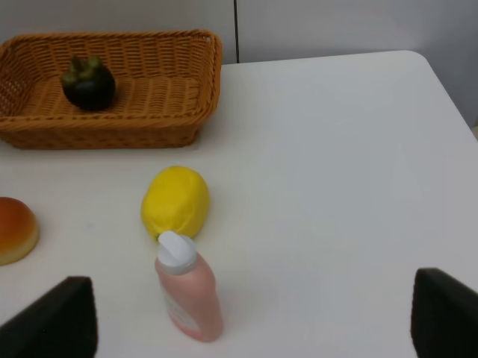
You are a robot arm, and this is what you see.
<question>In terms of width, is the pink bottle smaller than 30 mm? Write 1 for yes and 0 for no.</question>
<answer>0</answer>
<question>would the lemon travel farther from the camera or closer to it on its way to the dark brown basket at [166, 72]?</question>
<answer>farther</answer>
<question>To bring the lemon over to the dark brown basket at [166, 72], does the robot need to move it down or up in the image?</question>
<answer>up</answer>
